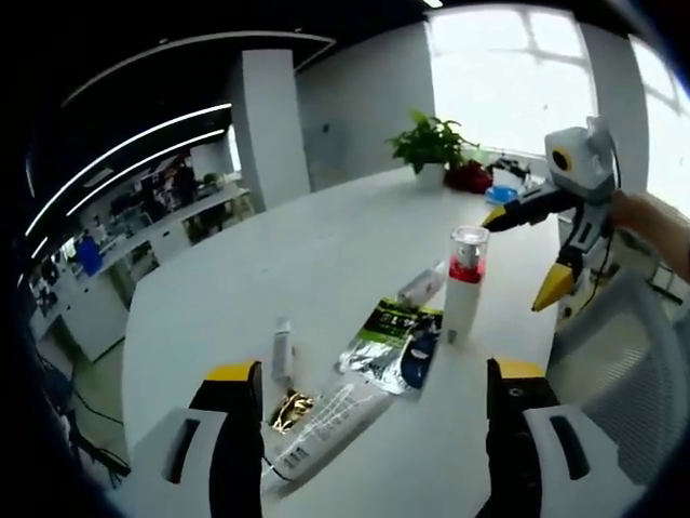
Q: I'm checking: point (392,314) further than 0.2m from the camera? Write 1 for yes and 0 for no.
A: 1
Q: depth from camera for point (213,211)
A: 2.66m
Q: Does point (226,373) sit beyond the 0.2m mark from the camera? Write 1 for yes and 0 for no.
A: 0
